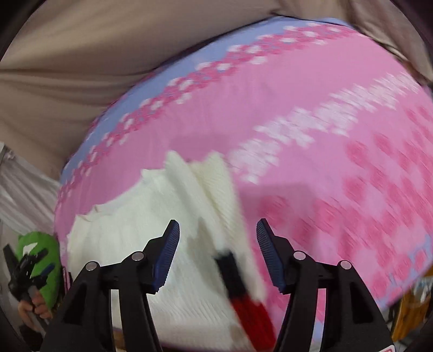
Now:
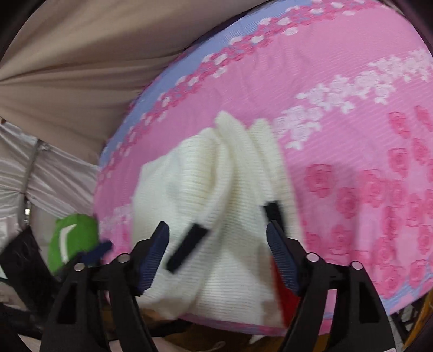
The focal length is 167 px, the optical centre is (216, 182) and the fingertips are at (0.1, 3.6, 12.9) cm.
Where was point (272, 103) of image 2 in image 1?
[232, 134]
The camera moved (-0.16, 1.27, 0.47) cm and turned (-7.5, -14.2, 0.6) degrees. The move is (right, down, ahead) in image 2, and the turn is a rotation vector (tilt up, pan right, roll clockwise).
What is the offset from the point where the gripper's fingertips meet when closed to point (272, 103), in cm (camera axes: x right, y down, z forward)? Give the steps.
Match in image 1: (232, 134)
Lens distortion: too large to triangulate
Depth ≈ 20.0 cm
Right of the camera ≈ 7.6 cm
Down from the camera ≈ -10.7 cm
From the fingertips = (right, down, depth) - fingertips = (7.6, -10.7, 20.0) - (0.1, 3.6, 12.9) = (7.5, -14.3, 7.1) cm
Between the fingers? no
